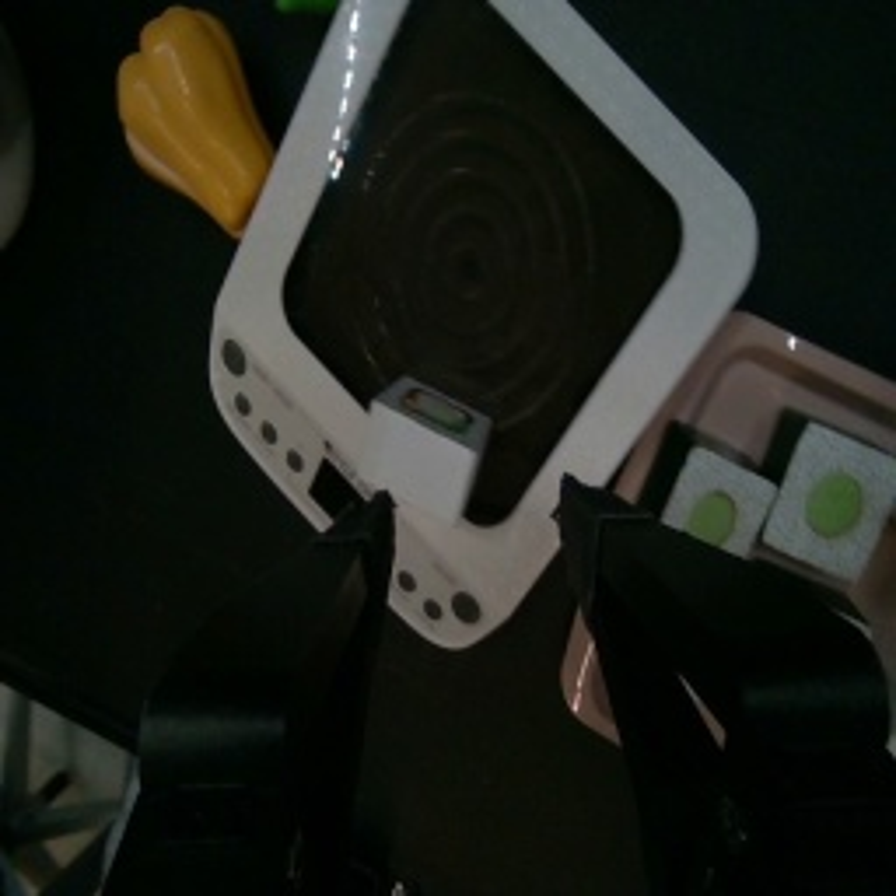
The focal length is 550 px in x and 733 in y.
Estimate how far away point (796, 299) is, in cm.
20.4
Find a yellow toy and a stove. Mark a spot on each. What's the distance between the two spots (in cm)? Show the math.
Yellow toy: pixel (197, 127), depth ≈ 23.1 cm
Stove: pixel (488, 299), depth ≈ 22.9 cm
Offset across the image ≈ 13.5 cm
Depth offset = 23.1 − 22.9 = 0.2 cm
Distance = √(offset across the image² + depth offset²) = √(13.5² + 0.2²) = 13.5 cm
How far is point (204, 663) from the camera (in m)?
0.077
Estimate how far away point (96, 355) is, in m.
0.306
